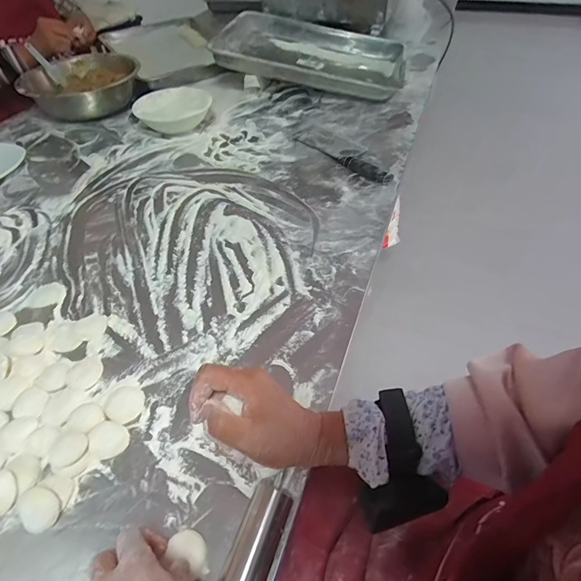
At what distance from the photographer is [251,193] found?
716 millimetres

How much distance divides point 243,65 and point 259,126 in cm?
17.6

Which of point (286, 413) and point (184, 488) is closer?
point (286, 413)

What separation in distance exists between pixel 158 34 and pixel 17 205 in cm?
110.7

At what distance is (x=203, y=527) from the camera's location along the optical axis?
35.2 cm

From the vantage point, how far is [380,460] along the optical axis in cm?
29.7

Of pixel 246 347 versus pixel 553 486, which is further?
pixel 246 347

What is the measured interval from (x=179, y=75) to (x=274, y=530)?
3.601 feet

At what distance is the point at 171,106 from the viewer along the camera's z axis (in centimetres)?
86.2

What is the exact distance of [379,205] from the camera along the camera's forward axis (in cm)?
67.9

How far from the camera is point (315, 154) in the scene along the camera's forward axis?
803 millimetres

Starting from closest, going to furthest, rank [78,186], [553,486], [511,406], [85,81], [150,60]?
[553,486] < [511,406] < [78,186] < [85,81] < [150,60]

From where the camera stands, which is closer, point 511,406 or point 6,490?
point 511,406

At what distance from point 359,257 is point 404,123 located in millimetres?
485

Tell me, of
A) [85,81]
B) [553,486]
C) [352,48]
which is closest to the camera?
[553,486]

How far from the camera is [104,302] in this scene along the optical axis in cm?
54.8

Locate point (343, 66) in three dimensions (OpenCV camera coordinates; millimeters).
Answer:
(168, -714, 1207)

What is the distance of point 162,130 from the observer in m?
0.879

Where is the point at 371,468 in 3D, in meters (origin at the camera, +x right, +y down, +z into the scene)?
(0.062, 0.135, 0.288)

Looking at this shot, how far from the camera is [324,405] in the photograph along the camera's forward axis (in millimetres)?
428

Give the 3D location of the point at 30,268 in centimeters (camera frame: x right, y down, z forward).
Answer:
(-41.6, -3.6, 60.6)

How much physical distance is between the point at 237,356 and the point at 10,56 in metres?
1.157

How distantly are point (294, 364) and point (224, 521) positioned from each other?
18.0 centimetres
